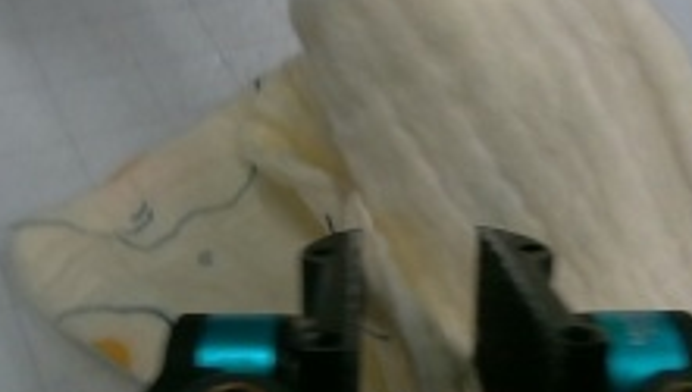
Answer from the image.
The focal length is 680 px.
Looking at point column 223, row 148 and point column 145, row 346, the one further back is point column 223, row 148.
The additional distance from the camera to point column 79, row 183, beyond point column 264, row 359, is 8.7 cm.
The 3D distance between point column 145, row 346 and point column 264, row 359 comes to 7.5 cm.
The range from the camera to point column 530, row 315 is 8.4 cm.
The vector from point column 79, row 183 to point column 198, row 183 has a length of 2.8 cm.
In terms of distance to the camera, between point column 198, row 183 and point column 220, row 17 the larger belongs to point column 220, row 17.
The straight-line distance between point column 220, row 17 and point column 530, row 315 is 15.4 cm.
